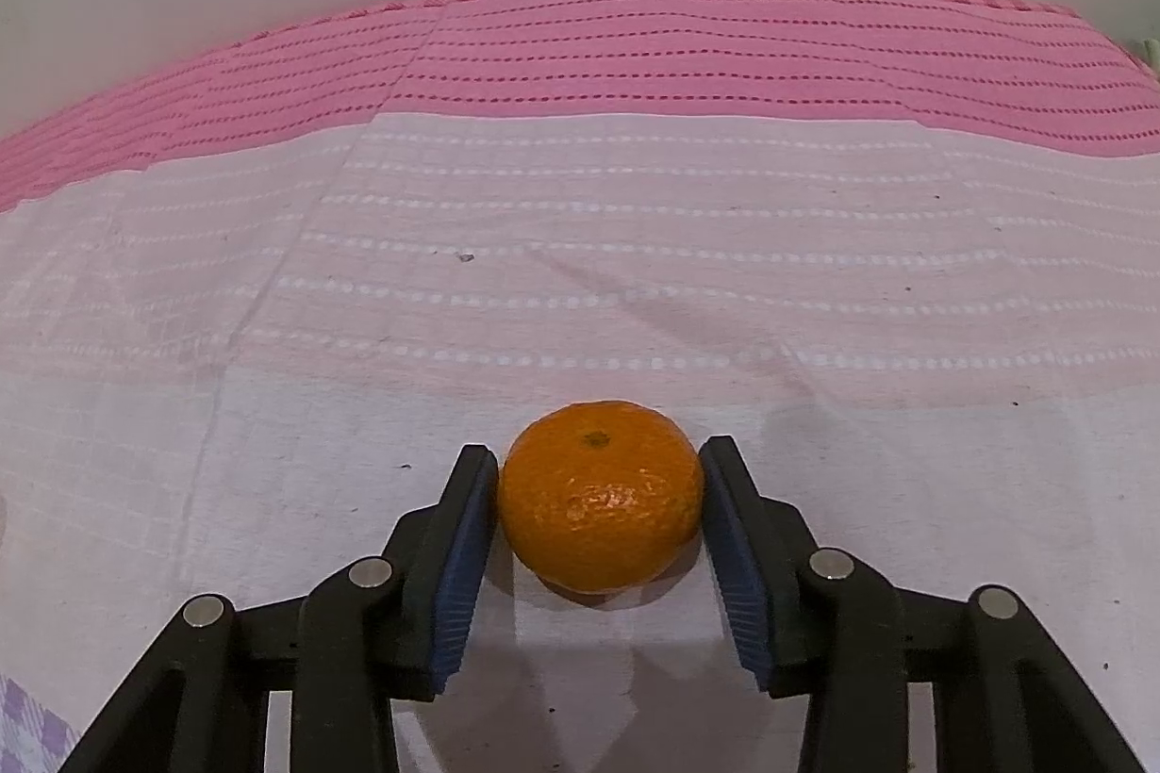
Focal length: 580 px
What's the camera's distance to the mandarin? A rough figure will do. Reply in plain English.
In camera coordinates, the mandarin has a depth of 4 in.
width check, the mandarin vs 1 in: is it wider
yes
